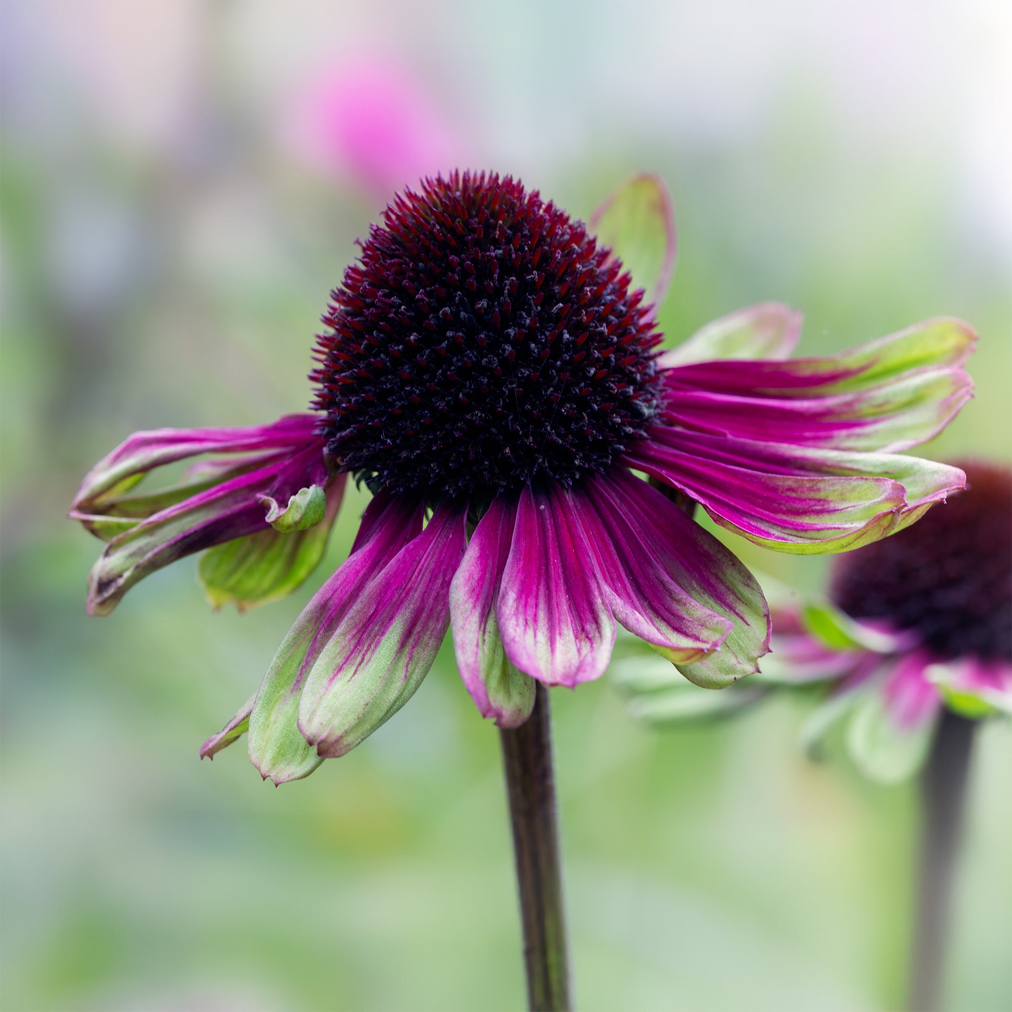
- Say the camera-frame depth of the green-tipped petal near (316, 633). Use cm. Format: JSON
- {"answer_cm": 13.0}
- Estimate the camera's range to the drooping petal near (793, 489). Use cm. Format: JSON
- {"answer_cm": 13.4}
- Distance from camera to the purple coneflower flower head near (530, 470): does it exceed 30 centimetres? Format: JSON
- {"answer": false}
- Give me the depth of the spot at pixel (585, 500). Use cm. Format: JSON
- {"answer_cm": 13.9}
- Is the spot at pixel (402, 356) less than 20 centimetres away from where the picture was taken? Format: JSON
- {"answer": true}
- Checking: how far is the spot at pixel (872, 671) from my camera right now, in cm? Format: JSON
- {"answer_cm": 20.1}
